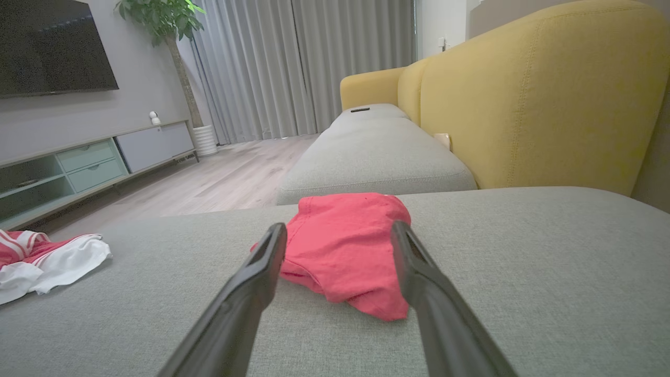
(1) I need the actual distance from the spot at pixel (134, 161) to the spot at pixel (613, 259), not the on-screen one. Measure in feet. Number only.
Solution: 9.4
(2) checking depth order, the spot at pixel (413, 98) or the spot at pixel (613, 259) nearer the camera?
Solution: spot at pixel (613, 259)
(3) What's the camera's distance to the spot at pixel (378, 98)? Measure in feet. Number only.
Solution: 9.1
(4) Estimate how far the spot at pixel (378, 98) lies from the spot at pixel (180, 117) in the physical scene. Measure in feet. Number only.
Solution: 8.2
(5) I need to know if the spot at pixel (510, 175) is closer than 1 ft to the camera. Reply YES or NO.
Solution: NO
